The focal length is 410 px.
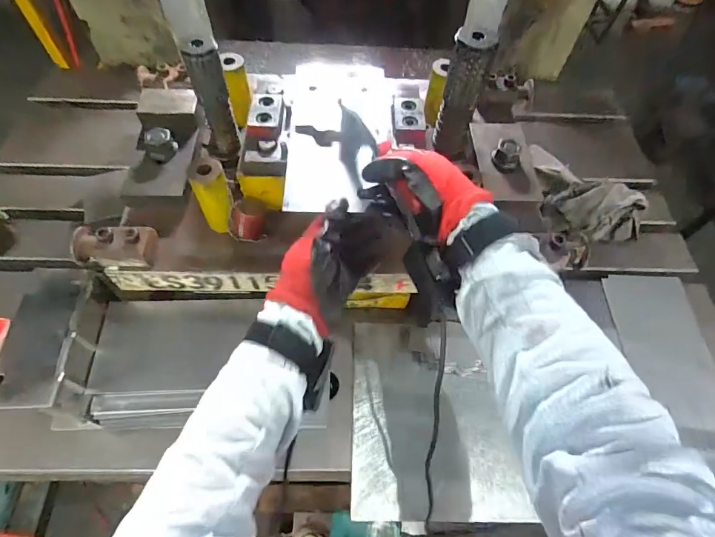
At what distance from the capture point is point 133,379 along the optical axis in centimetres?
50.0

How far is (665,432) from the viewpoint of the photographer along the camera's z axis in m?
0.257

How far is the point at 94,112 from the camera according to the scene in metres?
0.929

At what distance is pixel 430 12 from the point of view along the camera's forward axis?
206.8 cm

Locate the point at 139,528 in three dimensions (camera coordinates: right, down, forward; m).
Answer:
(-0.141, 0.169, 0.265)

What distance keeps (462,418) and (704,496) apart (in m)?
0.357

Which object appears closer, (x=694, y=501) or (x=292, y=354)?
(x=694, y=501)

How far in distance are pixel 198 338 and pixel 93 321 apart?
0.409 feet

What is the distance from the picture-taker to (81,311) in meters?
0.490

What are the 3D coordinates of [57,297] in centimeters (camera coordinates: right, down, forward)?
(-35.5, 3.5, 49.0)

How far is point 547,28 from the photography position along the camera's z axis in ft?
2.841

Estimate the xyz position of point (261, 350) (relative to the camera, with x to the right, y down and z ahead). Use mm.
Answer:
(-79, 68, 340)

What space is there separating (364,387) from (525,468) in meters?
0.313

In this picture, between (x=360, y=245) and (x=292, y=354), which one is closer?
(x=292, y=354)

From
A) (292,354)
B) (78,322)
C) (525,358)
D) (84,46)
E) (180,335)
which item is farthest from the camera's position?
(84,46)

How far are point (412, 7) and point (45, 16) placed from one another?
5.389 feet

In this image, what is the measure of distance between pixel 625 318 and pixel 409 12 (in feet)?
6.536

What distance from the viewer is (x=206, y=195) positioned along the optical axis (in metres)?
0.485

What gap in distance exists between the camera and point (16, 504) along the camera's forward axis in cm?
118.2

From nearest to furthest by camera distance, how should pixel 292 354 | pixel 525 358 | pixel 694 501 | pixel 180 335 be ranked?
pixel 694 501 < pixel 525 358 < pixel 292 354 < pixel 180 335

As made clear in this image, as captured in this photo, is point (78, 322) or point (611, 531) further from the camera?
point (78, 322)

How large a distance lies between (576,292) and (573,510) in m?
0.518

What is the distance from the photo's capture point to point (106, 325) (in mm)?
526
